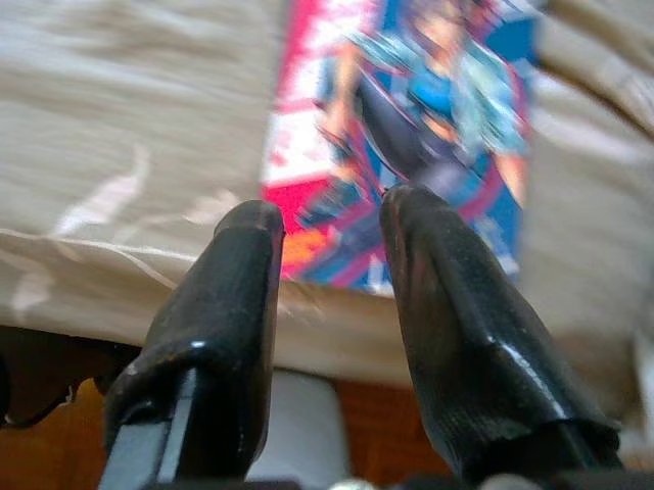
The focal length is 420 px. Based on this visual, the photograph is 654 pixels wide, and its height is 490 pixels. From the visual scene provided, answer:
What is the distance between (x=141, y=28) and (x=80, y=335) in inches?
8.00

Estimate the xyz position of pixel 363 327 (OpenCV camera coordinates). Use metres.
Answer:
(0.024, 0.052, 0.244)

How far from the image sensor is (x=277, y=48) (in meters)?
0.247

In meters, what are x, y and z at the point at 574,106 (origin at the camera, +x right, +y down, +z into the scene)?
(0.149, -0.079, 0.236)

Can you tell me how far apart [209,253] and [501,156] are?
8.08 inches

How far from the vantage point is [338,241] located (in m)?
0.232

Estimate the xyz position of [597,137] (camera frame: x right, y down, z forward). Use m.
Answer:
(0.161, -0.061, 0.235)

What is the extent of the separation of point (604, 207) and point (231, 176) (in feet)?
0.724

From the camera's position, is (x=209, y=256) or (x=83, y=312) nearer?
(x=209, y=256)

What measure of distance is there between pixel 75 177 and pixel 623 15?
0.343 m

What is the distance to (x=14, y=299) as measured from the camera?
0.878ft

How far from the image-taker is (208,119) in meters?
0.245

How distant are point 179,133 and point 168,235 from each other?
0.062m

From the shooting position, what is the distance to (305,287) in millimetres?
239

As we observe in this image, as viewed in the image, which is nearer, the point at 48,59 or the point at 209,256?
the point at 209,256

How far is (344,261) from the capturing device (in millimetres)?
231

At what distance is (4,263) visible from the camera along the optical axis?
0.257 metres

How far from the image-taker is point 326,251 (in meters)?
0.232

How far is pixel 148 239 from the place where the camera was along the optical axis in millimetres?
244

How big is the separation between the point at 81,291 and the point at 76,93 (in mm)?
124
